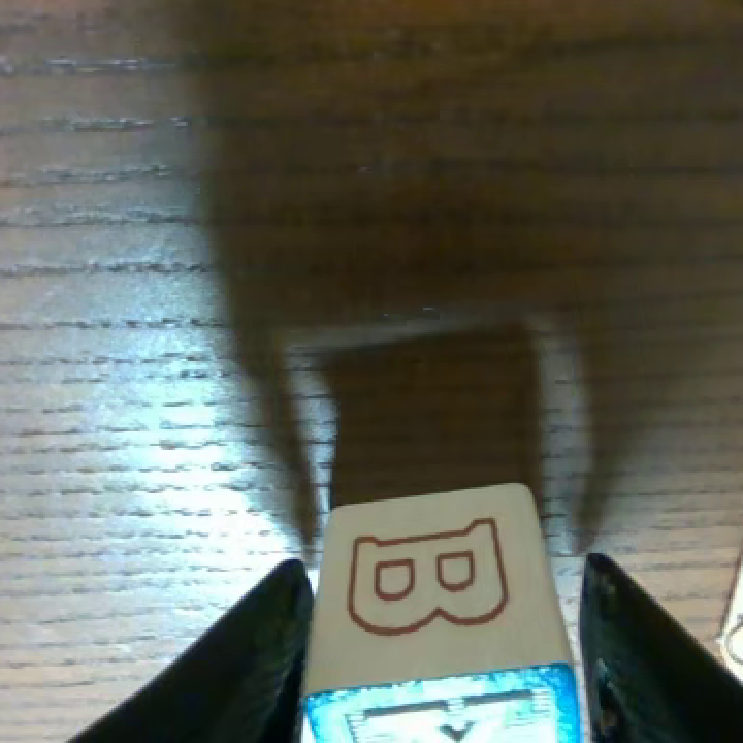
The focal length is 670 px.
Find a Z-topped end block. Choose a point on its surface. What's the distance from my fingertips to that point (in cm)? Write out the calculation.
Where the fingertips would meet: at (432, 614), depth: about 9.5 cm
Z-topped end block: at (436, 657), depth: about 7.3 cm
Ahead = object depth - fingertip depth = 7.3 - 9.5 = -2.2 cm
Right of the fingertips: about 0.1 cm
Down from the fingertips: about -0.3 cm
Straight-line distance = sqrt(ahead^2 + right^2 + down^2) = sqrt((-2.2)^2 + 0.1^2 + (-0.3)^2) = 2.2 cm
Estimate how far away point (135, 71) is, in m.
0.07
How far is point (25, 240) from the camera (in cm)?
7.7
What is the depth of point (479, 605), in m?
0.08
